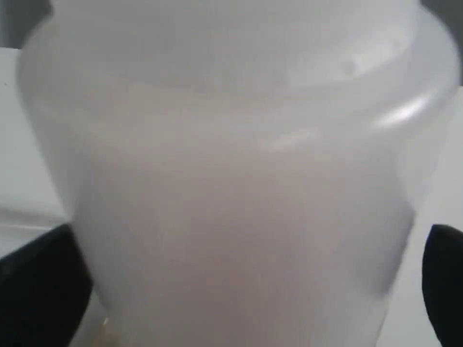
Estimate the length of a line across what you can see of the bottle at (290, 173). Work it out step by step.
Actual size ≈ 22.5 cm
Edges: (50, 173), (431, 173)
Size in pixels = 431 − 50 = 381 px
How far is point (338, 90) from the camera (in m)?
0.329
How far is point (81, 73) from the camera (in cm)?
31.2
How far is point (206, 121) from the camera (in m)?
0.262
